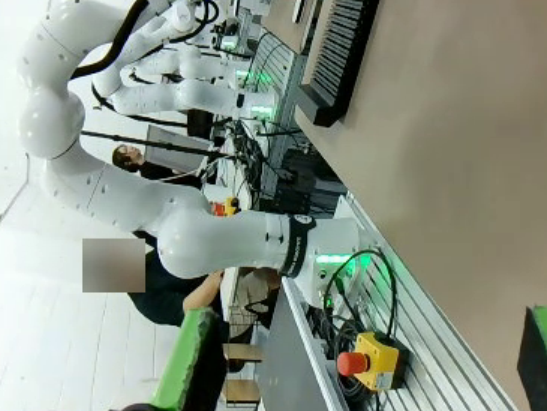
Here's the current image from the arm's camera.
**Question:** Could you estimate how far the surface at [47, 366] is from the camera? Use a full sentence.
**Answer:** The distance from the camera to the surface at [47, 366] comes out to 3.165 meters.

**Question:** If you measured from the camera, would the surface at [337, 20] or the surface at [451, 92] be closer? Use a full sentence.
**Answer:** For the surface at [337, 20] versus the surface at [451, 92], closer to the camera is the surface at [451, 92].

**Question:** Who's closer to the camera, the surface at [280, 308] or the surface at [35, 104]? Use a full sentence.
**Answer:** The surface at [280, 308] and the surface at [35, 104] differ in depth, and the closer of them is the surface at [35, 104].

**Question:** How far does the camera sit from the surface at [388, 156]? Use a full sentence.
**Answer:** Looking through the camera, the surface at [388, 156] is about 0.676 meters away.

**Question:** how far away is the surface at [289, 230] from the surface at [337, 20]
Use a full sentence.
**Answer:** Going straight from the surface at [337, 20] to the surface at [289, 230] covers 0.408 meters.

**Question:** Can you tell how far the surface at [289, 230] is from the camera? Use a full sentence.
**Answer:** The camera sees the surface at [289, 230] at a depth of 1.052 meters.

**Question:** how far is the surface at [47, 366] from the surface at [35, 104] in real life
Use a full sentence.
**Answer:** Between the surface at [35, 104] and the surface at [47, 366], the distance is 2.813 meters.

